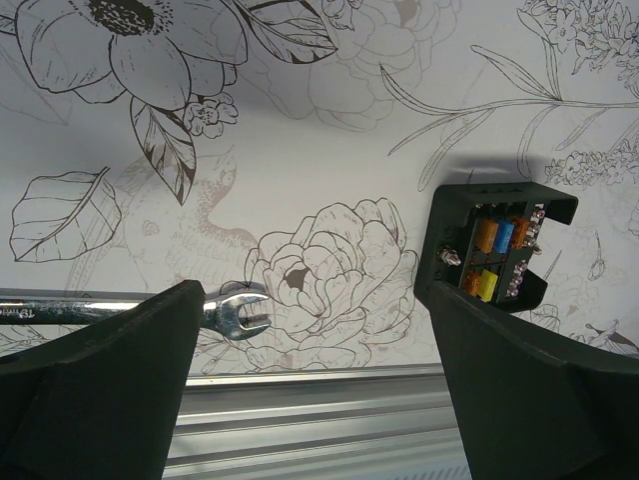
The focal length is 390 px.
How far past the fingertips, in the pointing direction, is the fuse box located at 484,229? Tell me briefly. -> 7.3 centimeters from the fingertips.
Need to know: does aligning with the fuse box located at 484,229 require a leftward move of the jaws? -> No.
